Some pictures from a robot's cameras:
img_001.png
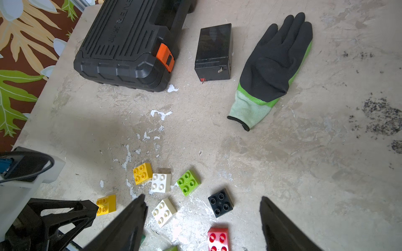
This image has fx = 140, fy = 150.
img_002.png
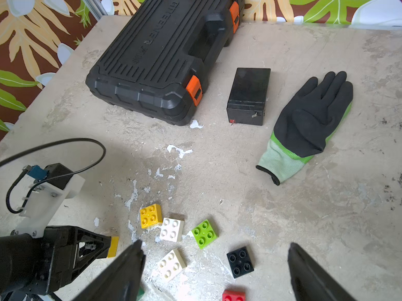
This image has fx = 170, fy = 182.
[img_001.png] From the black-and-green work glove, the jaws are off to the left as seen in the photo.
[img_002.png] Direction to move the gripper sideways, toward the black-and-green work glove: right.
